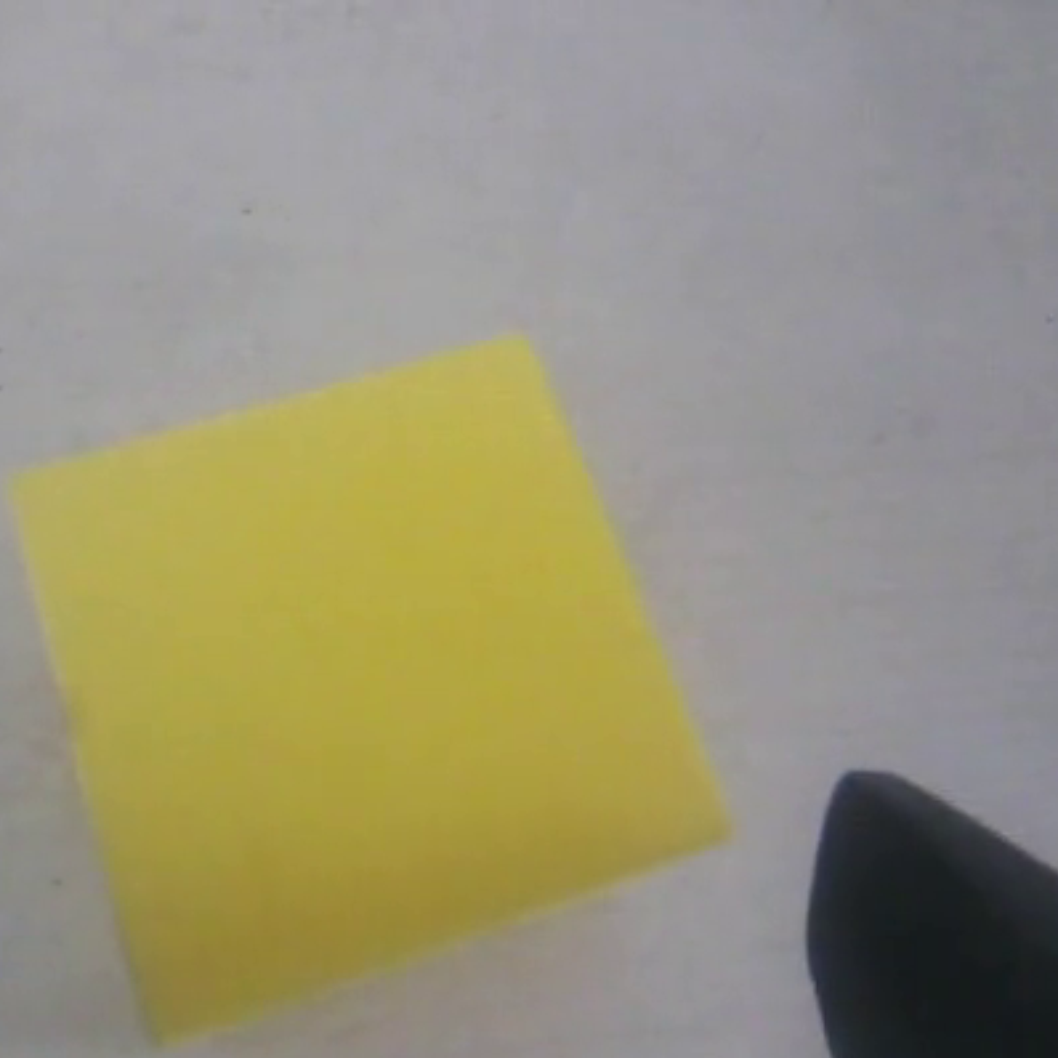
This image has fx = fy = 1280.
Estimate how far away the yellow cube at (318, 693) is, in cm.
13.1
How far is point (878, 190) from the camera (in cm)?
23.0
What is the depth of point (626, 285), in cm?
22.1
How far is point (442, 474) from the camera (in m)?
0.139
